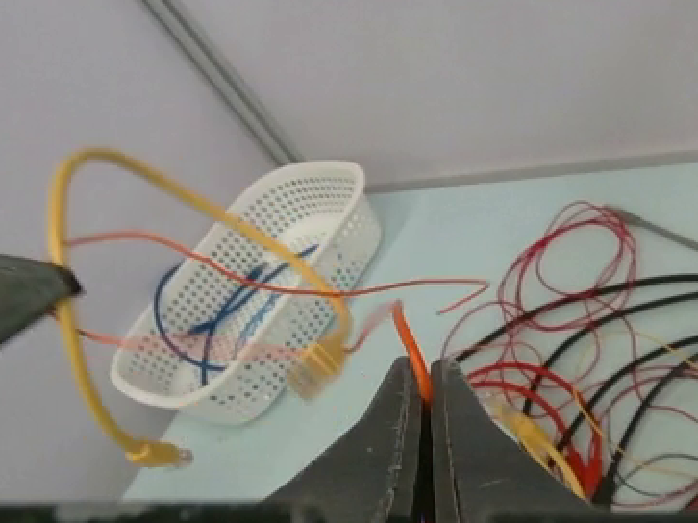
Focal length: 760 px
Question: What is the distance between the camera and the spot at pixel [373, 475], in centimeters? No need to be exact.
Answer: 9 centimeters

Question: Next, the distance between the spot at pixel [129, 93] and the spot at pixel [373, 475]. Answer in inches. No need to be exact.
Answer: 36 inches

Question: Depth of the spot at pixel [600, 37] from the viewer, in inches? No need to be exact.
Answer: 27 inches

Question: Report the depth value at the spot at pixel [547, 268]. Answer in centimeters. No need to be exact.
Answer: 72 centimeters

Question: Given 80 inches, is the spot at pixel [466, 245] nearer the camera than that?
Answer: Yes

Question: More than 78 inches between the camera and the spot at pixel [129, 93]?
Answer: No

